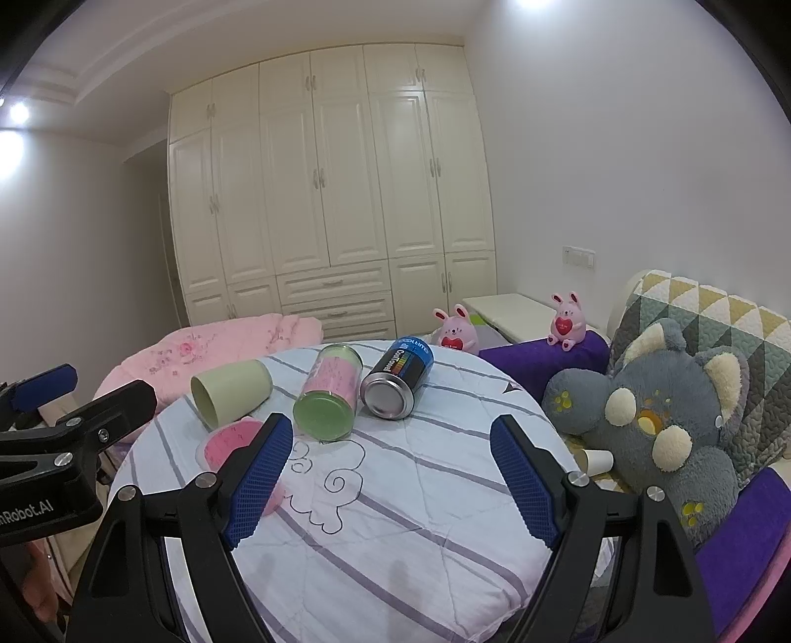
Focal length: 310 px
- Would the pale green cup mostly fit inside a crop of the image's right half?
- No
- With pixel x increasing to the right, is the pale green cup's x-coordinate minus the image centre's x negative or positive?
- Negative
